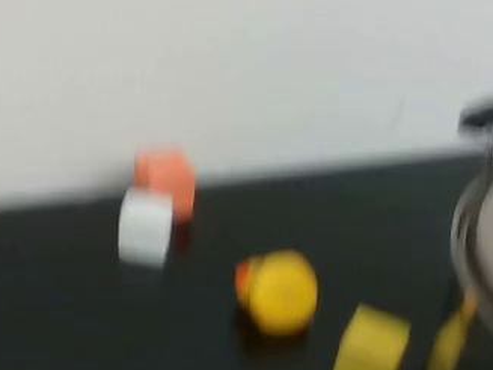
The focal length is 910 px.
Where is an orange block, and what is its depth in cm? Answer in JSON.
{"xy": [162, 171], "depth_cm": 66.7}
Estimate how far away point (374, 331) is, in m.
0.547
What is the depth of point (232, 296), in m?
0.629
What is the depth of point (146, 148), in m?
0.700
